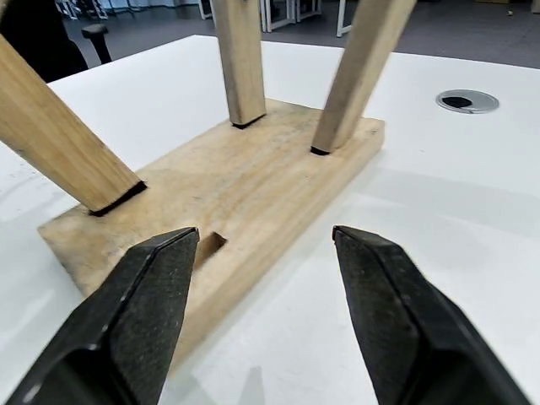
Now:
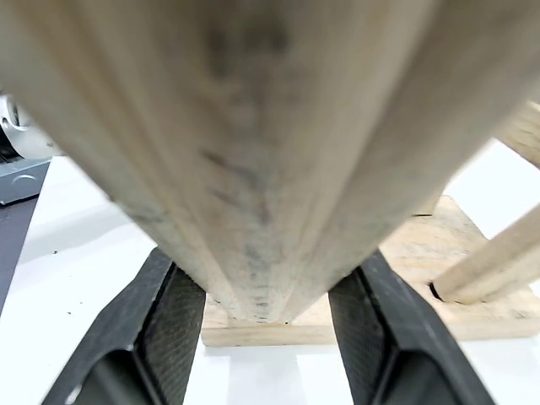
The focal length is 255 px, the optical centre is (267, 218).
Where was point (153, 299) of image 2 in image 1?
on the gripper
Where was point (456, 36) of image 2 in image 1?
out of view
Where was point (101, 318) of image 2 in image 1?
on the gripper
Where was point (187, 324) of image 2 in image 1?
on the gripper
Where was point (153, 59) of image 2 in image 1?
out of view
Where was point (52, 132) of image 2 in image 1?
out of view
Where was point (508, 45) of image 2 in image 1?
out of view
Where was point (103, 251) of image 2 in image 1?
out of view
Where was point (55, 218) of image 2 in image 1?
out of view
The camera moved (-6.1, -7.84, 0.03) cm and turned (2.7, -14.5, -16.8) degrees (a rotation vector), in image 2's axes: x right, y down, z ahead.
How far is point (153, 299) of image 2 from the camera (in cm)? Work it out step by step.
Match in image 1: it moves with the camera, so can't triangulate
Estimated depth: about 6.0 cm
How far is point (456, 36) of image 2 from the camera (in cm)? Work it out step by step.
Match in image 1: out of view, so can't triangulate
Estimated depth: about 2.4 cm
